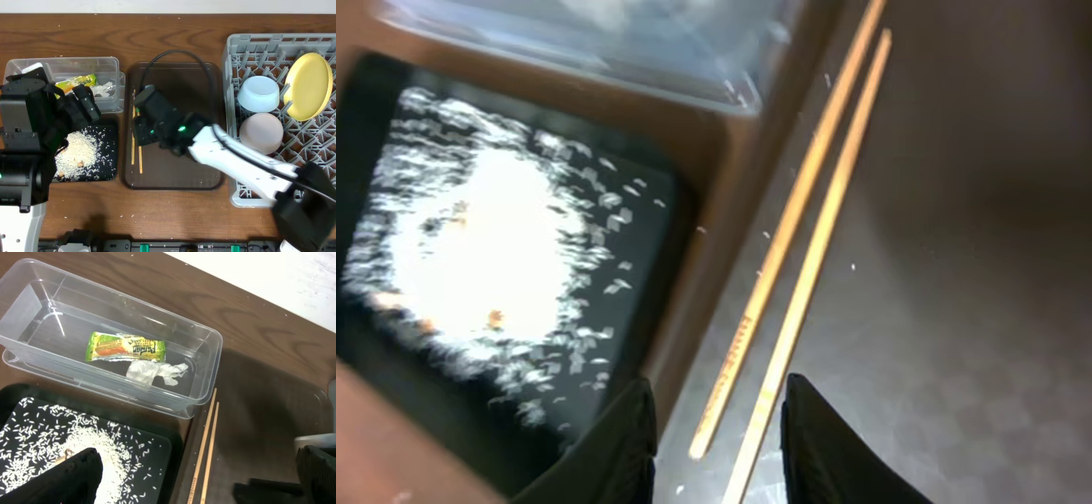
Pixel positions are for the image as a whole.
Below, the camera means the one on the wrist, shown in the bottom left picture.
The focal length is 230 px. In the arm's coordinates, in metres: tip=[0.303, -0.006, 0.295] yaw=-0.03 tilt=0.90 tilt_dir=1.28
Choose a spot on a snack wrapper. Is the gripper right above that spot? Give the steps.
Snack wrapper: at (126, 349)
Spot straight below the gripper: (136, 469)
Error right in the image ~ -0.040 m
Error up in the image ~ 0.201 m
Image right, in the arm's axes = (cos(yaw), sin(yaw)) = (cos(-0.03), sin(-0.03)) = (1.000, -0.030)
Image up, in the arm's axes = (-sin(yaw), cos(yaw)) = (0.030, 1.000)
Move = error right * image right + error up * image up = -0.040 * (1.000, -0.030) + 0.201 * (0.030, 1.000) = (-0.034, 0.202) m
Goal = tip + move = (0.303, -0.006) + (-0.034, 0.202) = (0.269, 0.196) m
Distance to move = sqrt((-0.034)**2 + 0.202**2) = 0.205 m
Lined up (within 0.02 m)? 0.205 >= 0.02, so no
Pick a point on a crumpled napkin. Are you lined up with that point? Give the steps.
Crumpled napkin: at (155, 372)
Spot straight below the gripper: (136, 469)
Error right in the image ~ 0.014 m
Error up in the image ~ 0.159 m
Image right, in the arm's axes = (cos(yaw), sin(yaw)) = (cos(-0.03), sin(-0.03)) = (1.000, -0.030)
Image up, in the arm's axes = (-sin(yaw), cos(yaw)) = (0.030, 1.000)
Move = error right * image right + error up * image up = 0.014 * (1.000, -0.030) + 0.159 * (0.030, 1.000) = (0.019, 0.159) m
Goal = tip + move = (0.303, -0.006) + (0.019, 0.159) = (0.322, 0.153) m
Distance to move = sqrt(0.019**2 + 0.159**2) = 0.160 m
Lined up (within 0.02 m)? 0.160 >= 0.02, so no
